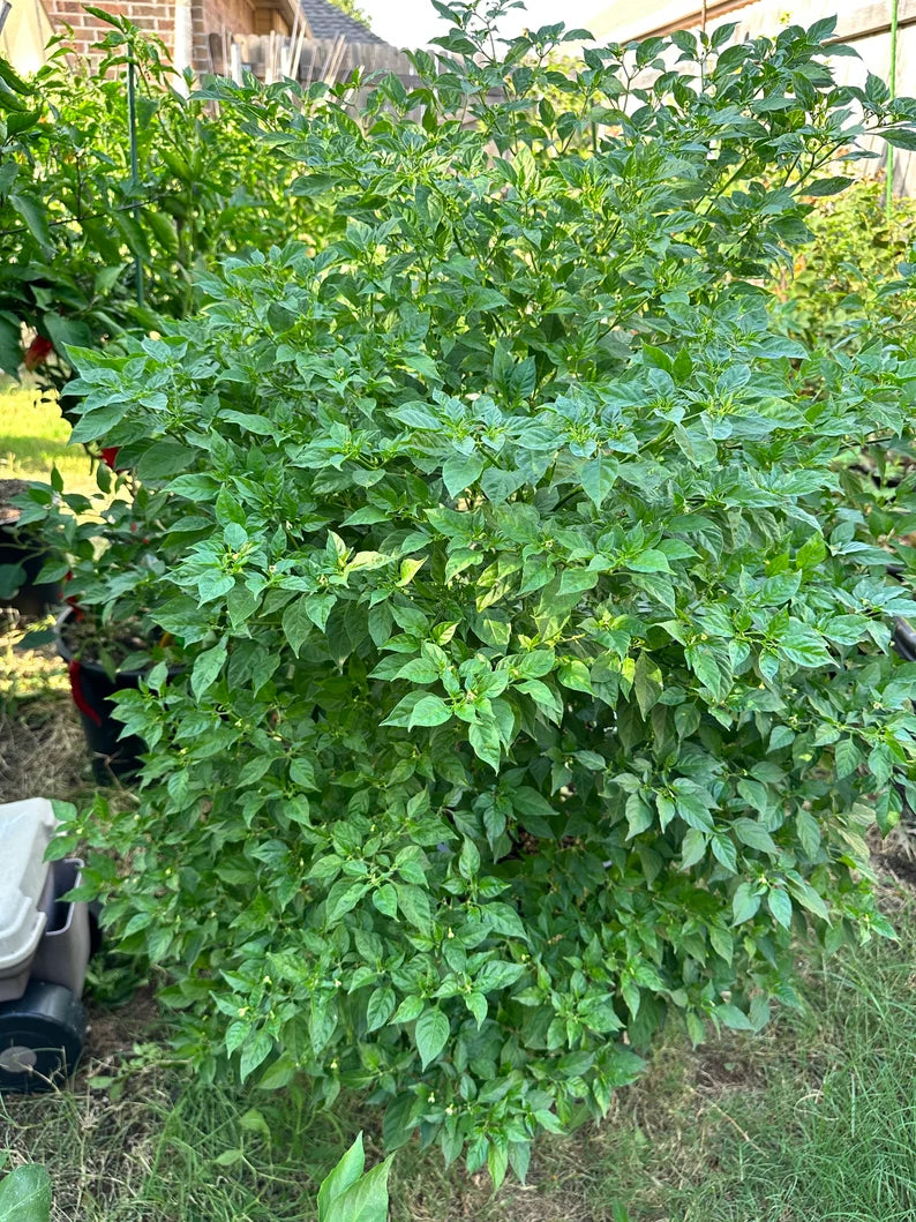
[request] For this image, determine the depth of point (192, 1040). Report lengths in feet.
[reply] about 6.0 ft
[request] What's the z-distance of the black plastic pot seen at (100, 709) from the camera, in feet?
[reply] about 8.0 ft
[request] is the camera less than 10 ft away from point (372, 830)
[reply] yep
